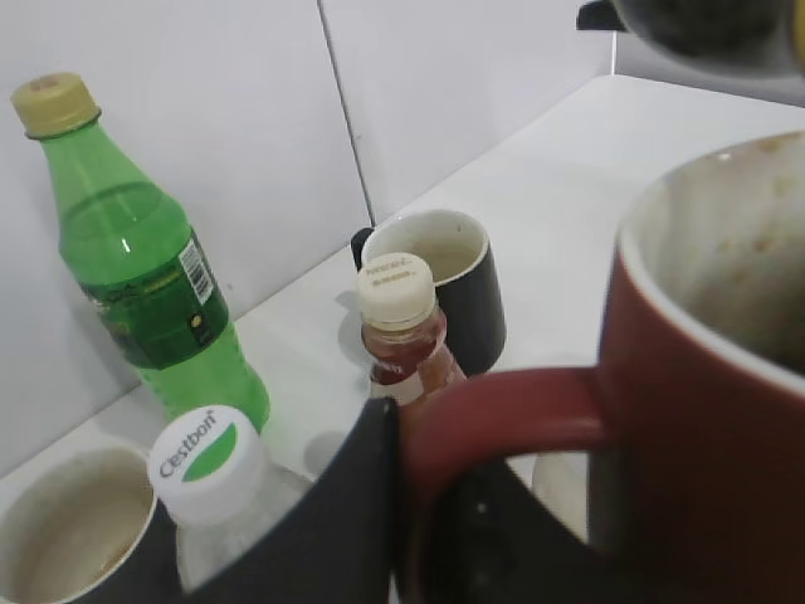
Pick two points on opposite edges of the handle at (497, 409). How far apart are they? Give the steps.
Actual span ≈ 1.2 cm
Endpoints: (485, 375), (513, 456)
Span in pixels = √((513 - 485)² + (456 - 375)²) = 86 px
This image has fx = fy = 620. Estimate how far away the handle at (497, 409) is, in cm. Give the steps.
Distance from the camera = focal length × actual span / span in pixels = 620 × 1.2 / 86 = 8.7 cm
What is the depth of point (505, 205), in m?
0.556
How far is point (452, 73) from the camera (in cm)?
56.3
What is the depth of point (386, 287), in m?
0.248
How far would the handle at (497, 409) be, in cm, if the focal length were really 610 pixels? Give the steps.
Distance from the camera = focal length × actual span / span in pixels = 610 × 1.2 / 86 = 8.5 cm
